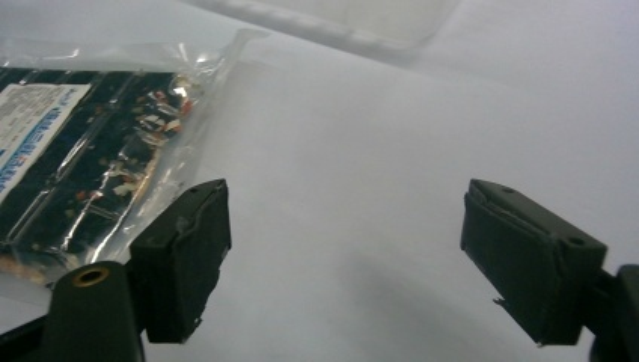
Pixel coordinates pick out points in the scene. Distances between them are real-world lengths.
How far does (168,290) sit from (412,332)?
0.339ft

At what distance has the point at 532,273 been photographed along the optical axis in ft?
0.232

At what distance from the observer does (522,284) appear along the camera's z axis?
74 millimetres

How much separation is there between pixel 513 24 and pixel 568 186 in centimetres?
13.9

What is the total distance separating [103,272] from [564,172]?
0.197 meters

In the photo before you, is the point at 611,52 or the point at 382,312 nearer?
the point at 382,312

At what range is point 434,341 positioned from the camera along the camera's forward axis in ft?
0.428

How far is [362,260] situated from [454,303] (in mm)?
42

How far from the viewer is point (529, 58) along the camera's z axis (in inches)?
8.42

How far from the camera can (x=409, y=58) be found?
225 millimetres

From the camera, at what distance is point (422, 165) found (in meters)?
0.176

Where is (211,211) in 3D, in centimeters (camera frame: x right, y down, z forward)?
(-2.8, 0.8, 8.4)

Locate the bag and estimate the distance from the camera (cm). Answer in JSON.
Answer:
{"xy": [83, 151], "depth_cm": 17.8}

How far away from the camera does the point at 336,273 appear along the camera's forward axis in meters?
0.149

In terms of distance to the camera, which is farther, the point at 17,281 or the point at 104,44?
the point at 104,44

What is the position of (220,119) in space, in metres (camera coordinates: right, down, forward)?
(-0.062, -0.039, 0.208)

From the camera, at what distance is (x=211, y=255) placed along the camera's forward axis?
0.272 feet

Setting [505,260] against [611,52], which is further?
[611,52]
